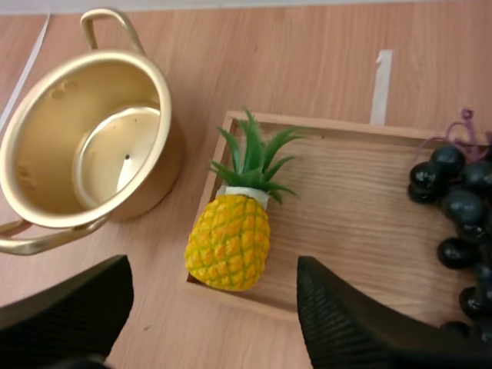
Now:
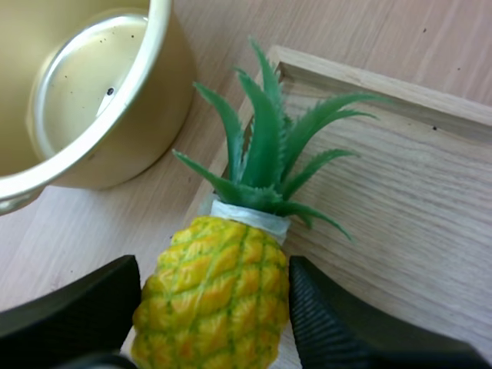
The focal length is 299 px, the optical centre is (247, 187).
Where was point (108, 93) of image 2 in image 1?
[126, 158]
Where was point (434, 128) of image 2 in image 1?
[323, 137]
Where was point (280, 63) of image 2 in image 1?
[233, 119]
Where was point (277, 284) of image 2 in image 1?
[254, 223]
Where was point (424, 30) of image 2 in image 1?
[309, 87]
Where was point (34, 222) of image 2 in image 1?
[86, 255]
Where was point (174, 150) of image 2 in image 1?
[178, 183]
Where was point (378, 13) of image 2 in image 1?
[282, 83]
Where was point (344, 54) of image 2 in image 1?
[269, 108]
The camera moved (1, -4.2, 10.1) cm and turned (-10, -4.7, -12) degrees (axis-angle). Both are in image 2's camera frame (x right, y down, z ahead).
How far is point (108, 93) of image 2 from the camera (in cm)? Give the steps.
In image 1: (126, 158)
Lens distortion: small
Corrected for the turn = (126, 158) rotated by (10, 4.7, 12) degrees = (164, 83)
Shift in x = 164 − 108 = 56 px
Pixels from centre = 164 − 247 = -83 px
Depth = (focal length × move right − pixels from centre × move ahead) ÷ shift = (299 × 1 − (-83) × 10.1) ÷ 56 = (299 − (-838.3)) ÷ 56 = 1137.3 ÷ 56 = 20.3 cm
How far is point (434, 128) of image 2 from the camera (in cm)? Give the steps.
In image 1: (323, 137)
Lens distortion: small
Corrected for the turn = (323, 137) rotated by (10, 4.7, 12) degrees = (369, 101)
Shift in x = 369 − 434 = -65 px
Pixels from centre = 369 − 247 = 122 px
Depth = (focal length × move right − pixels from centre × move ahead) ÷ shift = (299 × 1 − 122 × 10.1) ÷ (-65) = (299 − 1232.2) ÷ (-65) = -933.2 ÷ (-65) = 14.4 cm
